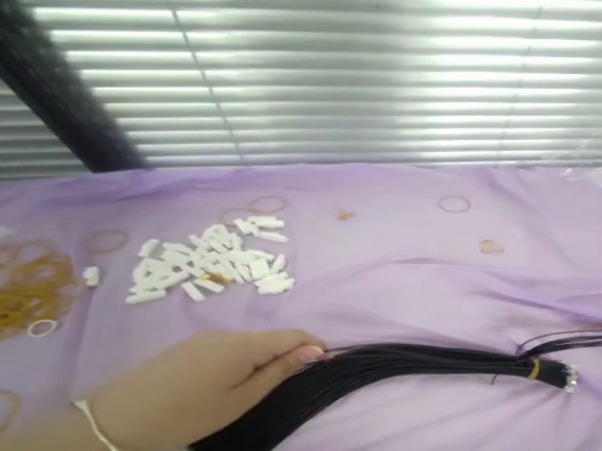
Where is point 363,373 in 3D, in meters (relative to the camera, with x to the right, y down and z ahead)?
(0.044, 0.152, 0.278)

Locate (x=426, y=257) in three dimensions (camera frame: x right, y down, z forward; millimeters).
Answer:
(135, 43, 406)

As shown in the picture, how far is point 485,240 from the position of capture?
0.412 meters

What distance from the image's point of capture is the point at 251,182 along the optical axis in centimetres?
57.1

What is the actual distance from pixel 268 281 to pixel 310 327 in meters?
0.086

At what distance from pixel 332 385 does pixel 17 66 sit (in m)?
0.518

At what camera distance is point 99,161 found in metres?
0.628

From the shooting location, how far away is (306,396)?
0.286 metres

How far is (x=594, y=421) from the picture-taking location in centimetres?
21.5

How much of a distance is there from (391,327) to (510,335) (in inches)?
4.41

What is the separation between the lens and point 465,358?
251 millimetres

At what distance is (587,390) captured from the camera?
23.7 cm

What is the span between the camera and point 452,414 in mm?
252

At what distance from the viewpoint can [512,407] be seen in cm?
24.4

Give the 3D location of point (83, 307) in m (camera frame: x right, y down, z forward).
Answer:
(-0.195, 0.109, 0.430)

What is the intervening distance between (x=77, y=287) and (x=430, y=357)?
0.364m
